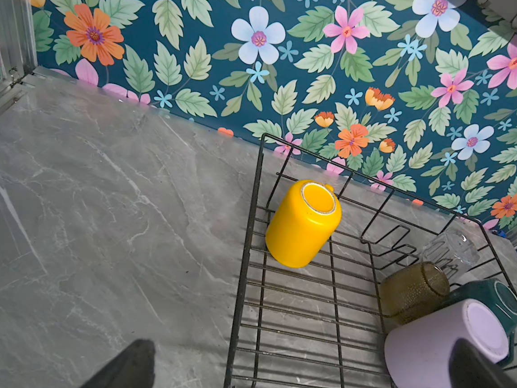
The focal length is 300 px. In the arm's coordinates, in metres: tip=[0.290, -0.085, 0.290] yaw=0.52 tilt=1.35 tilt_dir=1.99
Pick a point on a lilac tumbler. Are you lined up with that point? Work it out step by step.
Lilac tumbler: pixel (420, 343)
Where the gripper would land if lowered straight down: below the picture
Offset right in the picture ~ 0.247 m
Offset up in the picture ~ 0.120 m
Picture right, in the arm's axes = (cos(yaw), sin(yaw)) = (cos(0.52), sin(0.52)) = (0.868, 0.497)
Picture up, in the arm's axes = (-sin(yaw), cos(yaw)) = (-0.497, 0.868)
Move = offset right * picture right + offset up * picture up = 0.247 * (0.868, 0.497) + 0.120 * (-0.497, 0.868) = (0.155, 0.227) m
Target = tip + move = (0.290, -0.085) + (0.155, 0.227) = (0.445, 0.142) m
Length of the move = sqrt(0.155**2 + 0.227**2) = 0.275 m
Lined up (within 0.02 m)? 0.275 >= 0.02, so no
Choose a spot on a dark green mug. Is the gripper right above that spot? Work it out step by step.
Dark green mug: pixel (488, 291)
Where the gripper would land if lowered straight down: below the picture
Offset right in the picture ~ 0.348 m
Offset up in the picture ~ 0.182 m
Picture right, in the arm's axes = (cos(yaw), sin(yaw)) = (cos(0.52), sin(0.52)) = (0.868, 0.497)
Picture up, in the arm's axes = (-sin(yaw), cos(yaw)) = (-0.497, 0.868)
Move = offset right * picture right + offset up * picture up = 0.348 * (0.868, 0.497) + 0.182 * (-0.497, 0.868) = (0.212, 0.331) m
Target = tip + move = (0.290, -0.085) + (0.212, 0.331) = (0.502, 0.246) m
Length of the move = sqrt(0.212**2 + 0.331**2) = 0.393 m
Lined up (within 0.02 m)? 0.393 >= 0.02, so no
